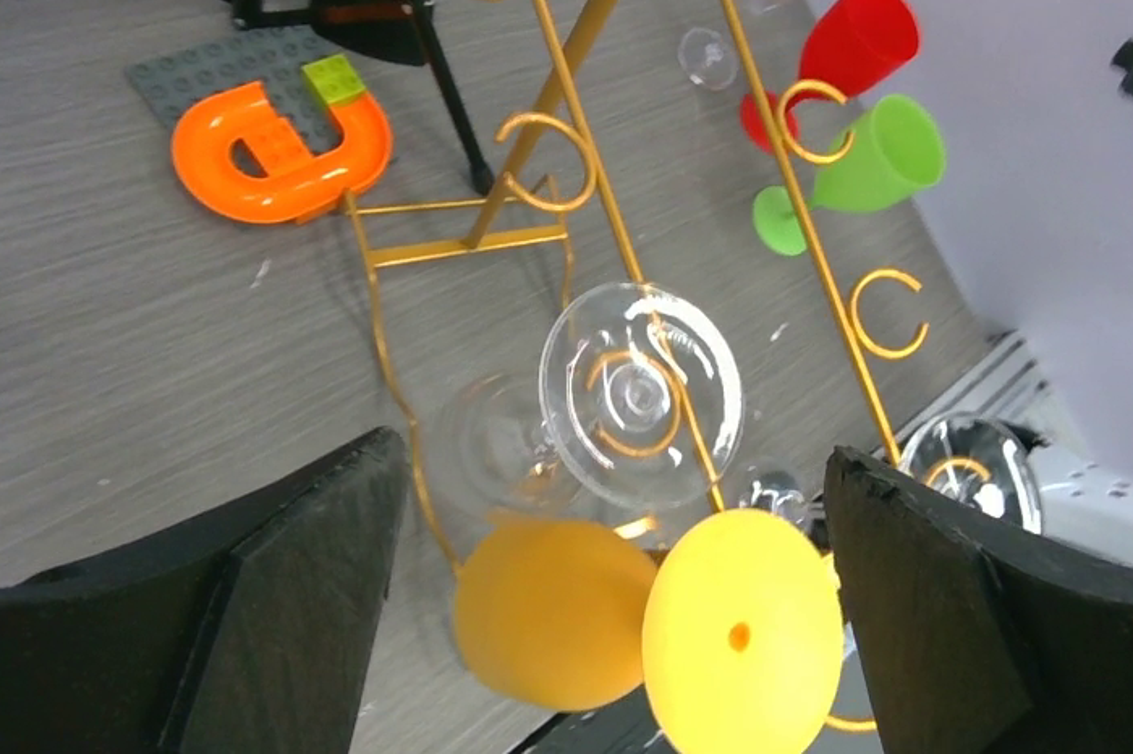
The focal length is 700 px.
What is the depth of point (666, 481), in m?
0.208
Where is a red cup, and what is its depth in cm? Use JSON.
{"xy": [863, 38], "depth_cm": 63.6}
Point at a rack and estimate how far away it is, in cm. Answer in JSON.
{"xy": [483, 240], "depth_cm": 51.1}
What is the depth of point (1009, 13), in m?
0.710
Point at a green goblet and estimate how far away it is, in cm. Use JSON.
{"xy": [892, 164], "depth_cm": 61.6}
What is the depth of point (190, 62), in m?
0.482
